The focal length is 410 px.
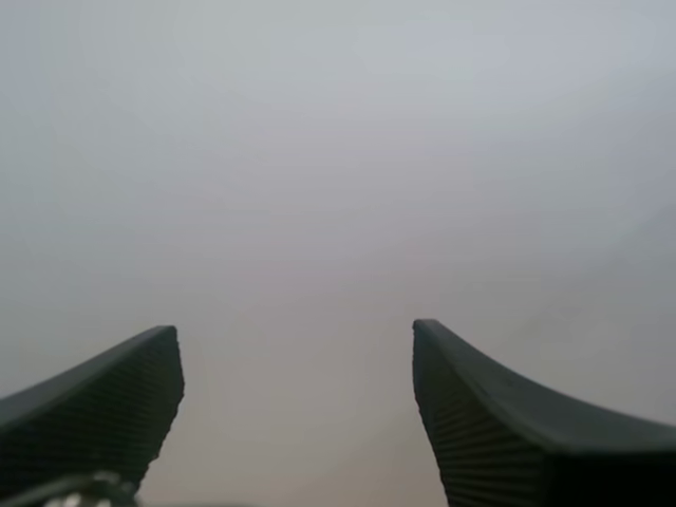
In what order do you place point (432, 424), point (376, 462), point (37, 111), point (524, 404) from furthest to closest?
point (376, 462) > point (37, 111) > point (432, 424) > point (524, 404)

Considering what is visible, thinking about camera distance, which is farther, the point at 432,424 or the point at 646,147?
the point at 646,147

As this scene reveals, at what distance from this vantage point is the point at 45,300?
1.500 feet

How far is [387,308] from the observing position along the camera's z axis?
48.2 centimetres

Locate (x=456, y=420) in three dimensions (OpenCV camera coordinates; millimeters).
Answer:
(23, 35, 85)

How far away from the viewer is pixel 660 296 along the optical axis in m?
0.494

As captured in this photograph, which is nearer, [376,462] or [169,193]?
[169,193]

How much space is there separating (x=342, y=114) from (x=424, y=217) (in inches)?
5.79

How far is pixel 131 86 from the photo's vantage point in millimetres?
436

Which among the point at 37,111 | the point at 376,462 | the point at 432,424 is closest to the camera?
the point at 432,424

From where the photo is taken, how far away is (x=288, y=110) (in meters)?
0.453

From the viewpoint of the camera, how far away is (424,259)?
1.557 ft

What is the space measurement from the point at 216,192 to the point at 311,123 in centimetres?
13.0

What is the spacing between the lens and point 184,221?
0.454 metres

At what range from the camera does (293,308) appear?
47.6 cm

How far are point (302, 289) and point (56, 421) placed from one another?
40.2cm

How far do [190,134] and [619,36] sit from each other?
0.497m

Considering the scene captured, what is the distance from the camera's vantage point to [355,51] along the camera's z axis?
0.458 metres

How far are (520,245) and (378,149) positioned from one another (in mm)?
199

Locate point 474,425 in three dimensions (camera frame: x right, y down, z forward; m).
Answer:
(0.024, 0.032, 0.075)

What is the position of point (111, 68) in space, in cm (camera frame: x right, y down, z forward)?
(-25.0, -19.6, 43.3)

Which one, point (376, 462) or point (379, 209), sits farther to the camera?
point (376, 462)

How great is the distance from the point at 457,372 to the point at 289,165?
400 mm
